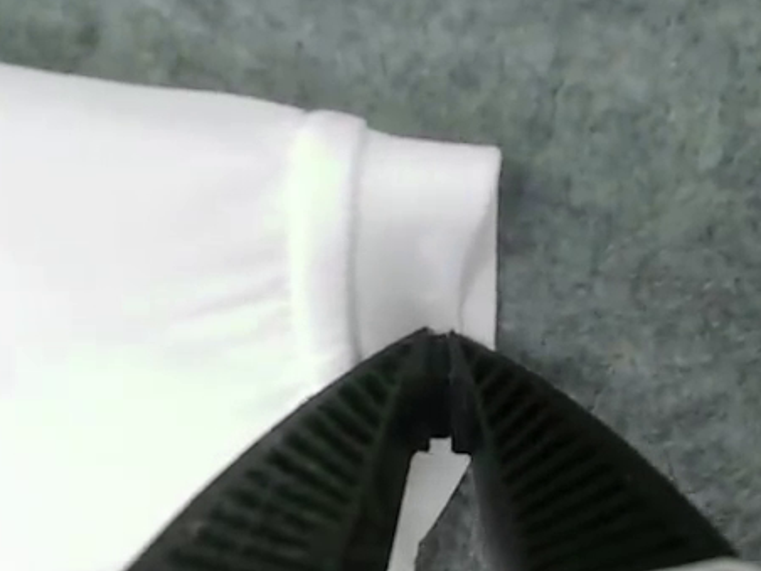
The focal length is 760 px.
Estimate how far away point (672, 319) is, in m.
0.118
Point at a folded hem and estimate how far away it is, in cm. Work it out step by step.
Location: (399, 214)
Opposite edges: (423, 326), (429, 142)
Apparent size = sqrt((429 - 423)^2 + (326 - 142)^2) = 184 px
Real size ≈ 2.9 cm
Distance = focal length * real size / apparent size = 760 * 2.9 / 184 = 12.0 cm
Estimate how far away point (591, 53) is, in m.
0.104
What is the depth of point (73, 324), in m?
0.114
